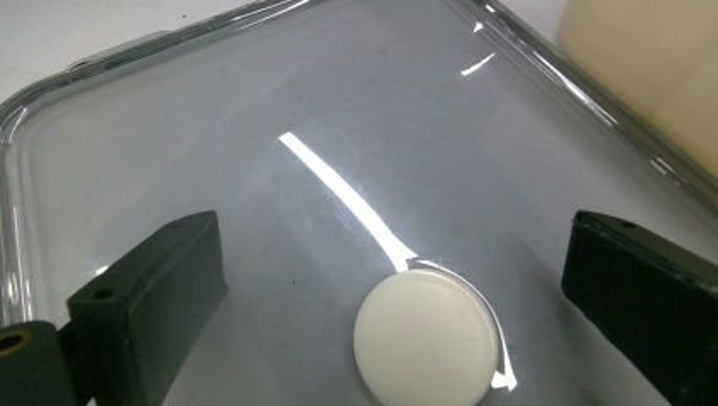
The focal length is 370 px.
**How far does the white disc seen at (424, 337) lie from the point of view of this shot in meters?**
0.089 m.

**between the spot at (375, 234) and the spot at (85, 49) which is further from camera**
The spot at (85, 49).

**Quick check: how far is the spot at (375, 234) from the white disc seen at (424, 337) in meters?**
0.033 m.

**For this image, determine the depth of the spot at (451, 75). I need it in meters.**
0.140 m.

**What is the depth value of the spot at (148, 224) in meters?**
0.116 m.

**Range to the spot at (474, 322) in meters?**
0.090 m.

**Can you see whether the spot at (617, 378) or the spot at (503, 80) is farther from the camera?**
The spot at (503, 80).

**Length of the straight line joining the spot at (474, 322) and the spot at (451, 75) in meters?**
0.093 m.

